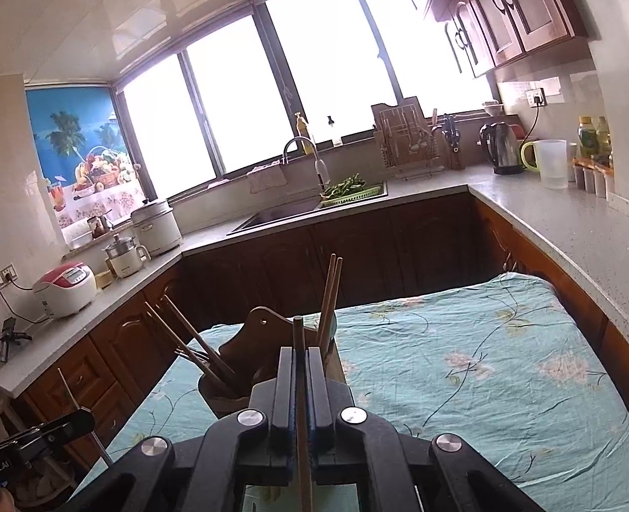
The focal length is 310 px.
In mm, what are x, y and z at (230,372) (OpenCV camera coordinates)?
(-97, 135, 335)

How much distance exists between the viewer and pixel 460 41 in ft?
3.87

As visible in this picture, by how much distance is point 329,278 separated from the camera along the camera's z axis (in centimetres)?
27.6

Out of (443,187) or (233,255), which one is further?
(233,255)

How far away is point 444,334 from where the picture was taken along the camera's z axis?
46.4 centimetres

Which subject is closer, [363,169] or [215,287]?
[215,287]

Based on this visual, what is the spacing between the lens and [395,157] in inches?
59.31

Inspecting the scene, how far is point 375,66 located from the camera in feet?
5.49

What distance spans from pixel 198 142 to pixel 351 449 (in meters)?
2.34

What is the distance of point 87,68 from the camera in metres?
1.50

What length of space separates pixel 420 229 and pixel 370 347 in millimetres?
877

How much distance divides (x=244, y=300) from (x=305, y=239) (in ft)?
1.58

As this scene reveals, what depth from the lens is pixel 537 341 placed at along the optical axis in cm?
36.5

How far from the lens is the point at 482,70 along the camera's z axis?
1.11m

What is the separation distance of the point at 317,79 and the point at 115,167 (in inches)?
62.17

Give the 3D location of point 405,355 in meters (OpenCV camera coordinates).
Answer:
(0.143, 0.152, 0.452)
